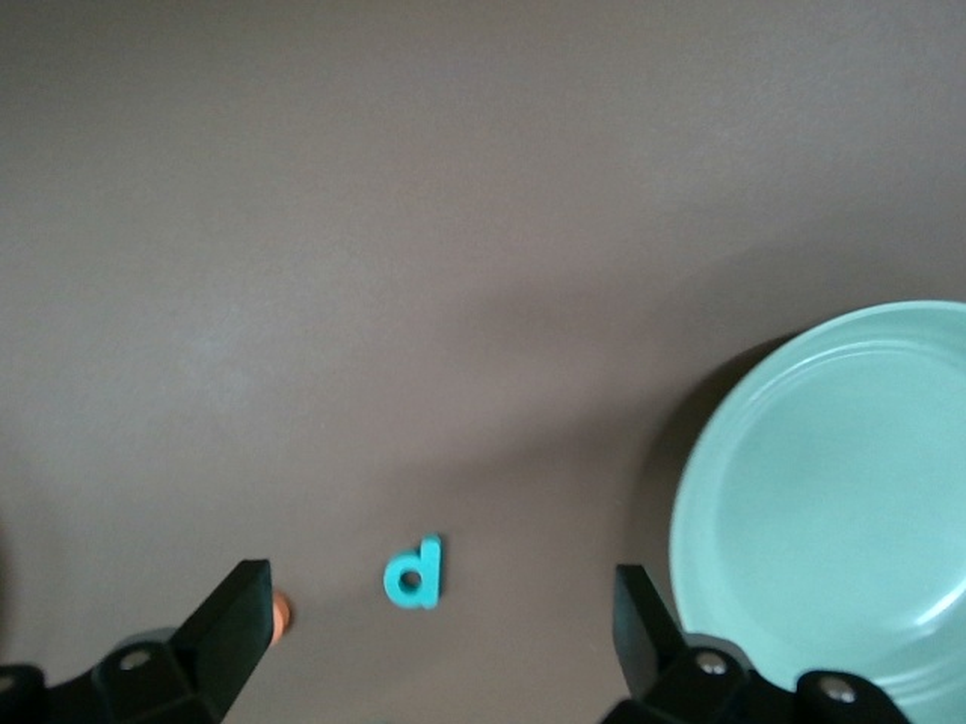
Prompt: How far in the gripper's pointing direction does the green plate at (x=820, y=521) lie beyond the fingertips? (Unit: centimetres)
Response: 9.3

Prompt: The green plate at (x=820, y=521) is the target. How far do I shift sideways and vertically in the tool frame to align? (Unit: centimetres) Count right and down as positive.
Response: (16.2, 2.2)

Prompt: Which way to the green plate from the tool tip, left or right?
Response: right

